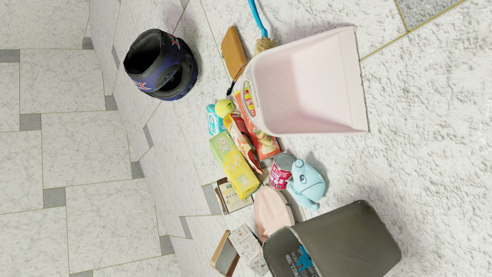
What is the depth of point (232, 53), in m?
1.046
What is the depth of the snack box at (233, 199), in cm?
126.7
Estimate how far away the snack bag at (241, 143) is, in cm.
107.8
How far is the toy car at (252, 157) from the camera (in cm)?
116.4
